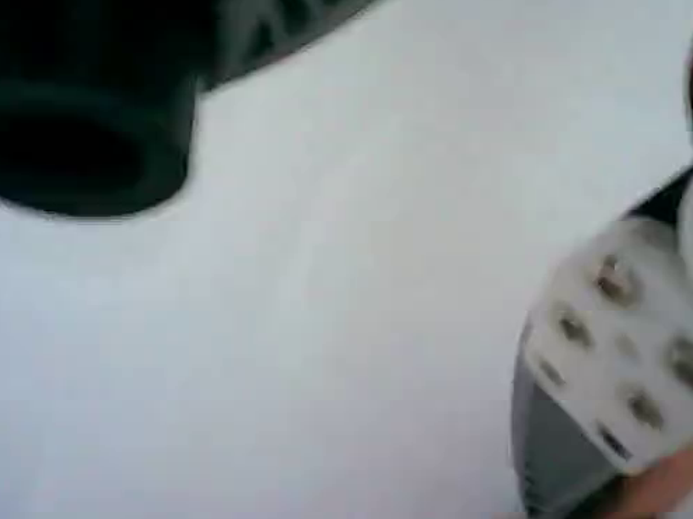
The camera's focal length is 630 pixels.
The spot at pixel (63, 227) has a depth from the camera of 10 inches.
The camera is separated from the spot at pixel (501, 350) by 10 inches.
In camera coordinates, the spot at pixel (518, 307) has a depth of 9 inches.
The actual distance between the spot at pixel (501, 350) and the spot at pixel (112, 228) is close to 6 inches.
